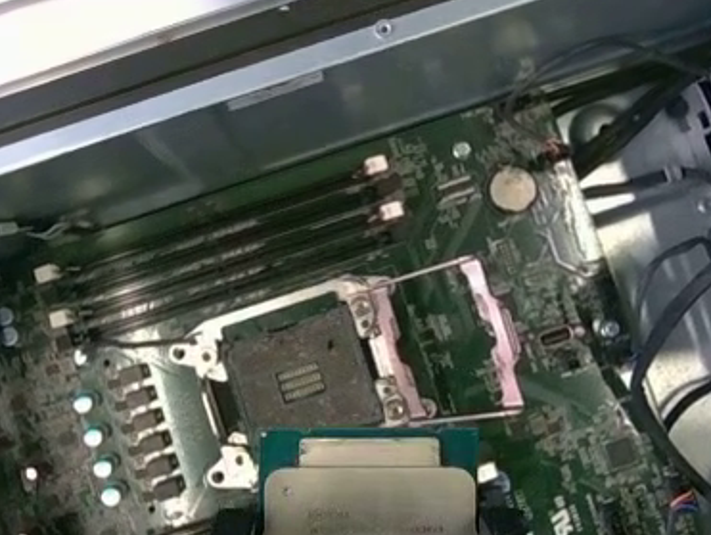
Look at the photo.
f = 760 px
Is the spot at (311, 476) in front of the cpu cover at (460, 336), as seen from the camera? Yes or no?
Yes.

What depth does the camera see the spot at (221, 254) at?
About 33.2 centimetres.

How far away does the spot at (110, 499) sit from the point where this was shot?
About 31.9 centimetres.

quick q: the spot at (485, 468) under 10 centimetres from the cam? Yes or no?
No.

